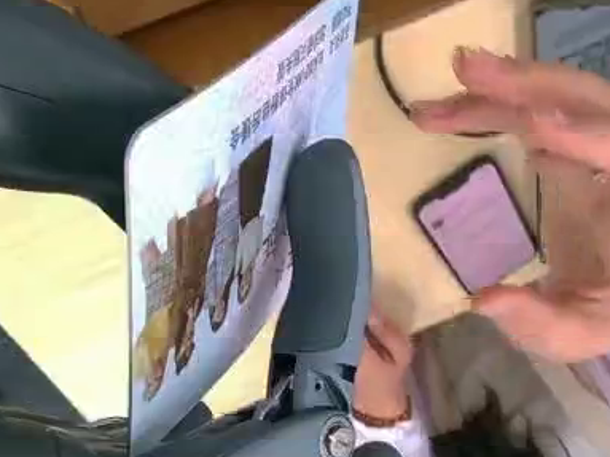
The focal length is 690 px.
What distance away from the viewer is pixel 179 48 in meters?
0.274

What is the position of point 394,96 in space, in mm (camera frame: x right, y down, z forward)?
(57, -85, 462)

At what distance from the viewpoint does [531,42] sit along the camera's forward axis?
0.472 m

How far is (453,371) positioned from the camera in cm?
79.0

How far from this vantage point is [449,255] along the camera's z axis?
57.8 cm

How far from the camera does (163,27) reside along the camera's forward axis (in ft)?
0.942

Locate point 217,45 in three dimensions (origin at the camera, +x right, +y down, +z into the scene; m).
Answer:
(-0.034, -0.070, 0.270)

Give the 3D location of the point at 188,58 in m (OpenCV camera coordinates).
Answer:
(-0.045, -0.065, 0.268)

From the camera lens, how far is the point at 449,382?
78.5cm

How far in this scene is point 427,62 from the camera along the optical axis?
17.99 inches

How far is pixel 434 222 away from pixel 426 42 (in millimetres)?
150

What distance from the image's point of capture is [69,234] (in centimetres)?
43.6

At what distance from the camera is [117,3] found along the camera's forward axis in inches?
11.07
